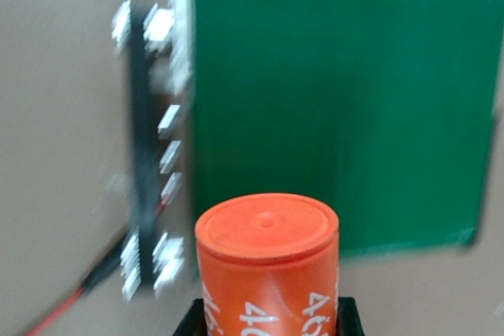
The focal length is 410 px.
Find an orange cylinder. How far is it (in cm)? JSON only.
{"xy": [267, 245], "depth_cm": 11.6}
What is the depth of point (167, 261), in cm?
17.9
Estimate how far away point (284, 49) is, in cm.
17.0
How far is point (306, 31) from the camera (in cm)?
17.0
